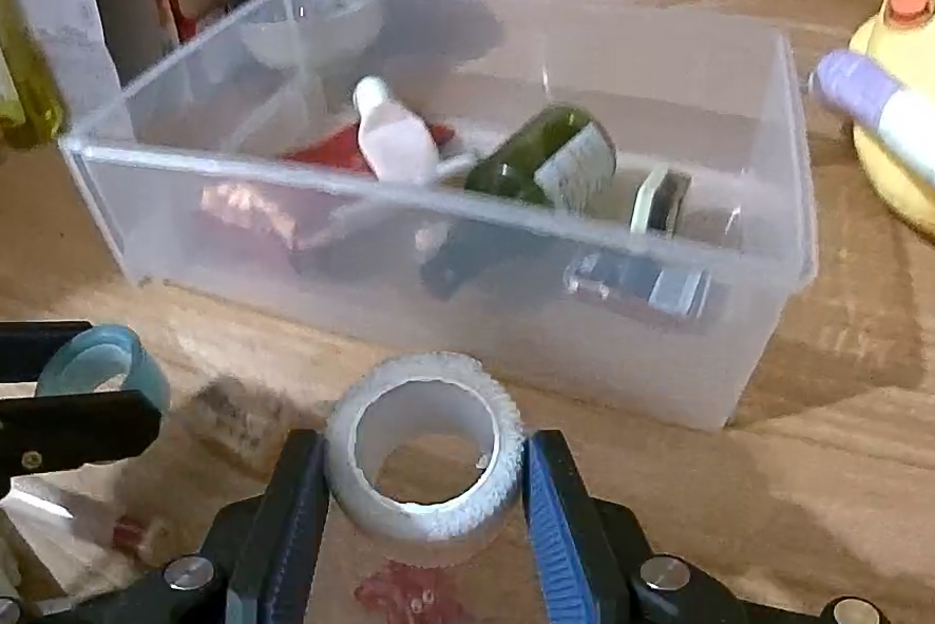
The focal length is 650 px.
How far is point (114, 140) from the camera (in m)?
0.242
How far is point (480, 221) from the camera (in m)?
0.169
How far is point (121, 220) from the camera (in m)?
0.249
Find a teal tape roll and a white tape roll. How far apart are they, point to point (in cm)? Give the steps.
Teal tape roll: at (100, 354), depth ≈ 17.7 cm
White tape roll: at (428, 392), depth ≈ 12.9 cm
Difference across the image ≈ 9.7 cm
Depth difference = 17.7 - 12.9 = 4.8 cm
Straight-line distance = √(difference across the image² + depth difference²) = √(9.7² + 4.8²) = 10.8 cm
